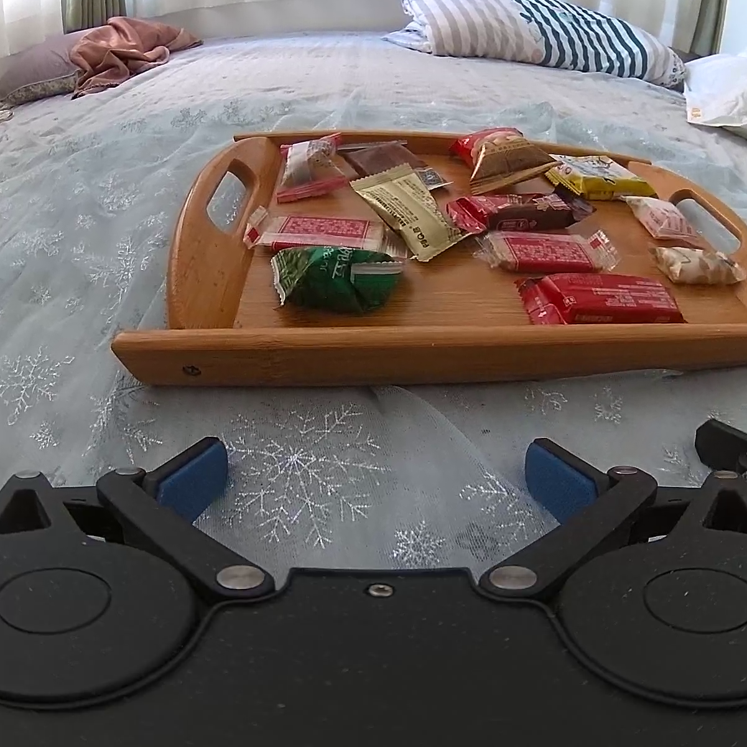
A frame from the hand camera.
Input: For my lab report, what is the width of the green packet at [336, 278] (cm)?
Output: 2.8 centimeters wide.
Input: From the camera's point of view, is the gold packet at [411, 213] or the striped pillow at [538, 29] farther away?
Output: Farther: the striped pillow
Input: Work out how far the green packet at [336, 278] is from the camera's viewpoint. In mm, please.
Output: Approximately 190 millimeters.
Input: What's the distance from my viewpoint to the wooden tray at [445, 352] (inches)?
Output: The camera is 6.6 inches from the wooden tray at [445, 352].
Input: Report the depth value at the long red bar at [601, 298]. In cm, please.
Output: I'd estimate 19.6 centimeters.
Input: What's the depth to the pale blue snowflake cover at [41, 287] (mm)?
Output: Around 214 millimeters.
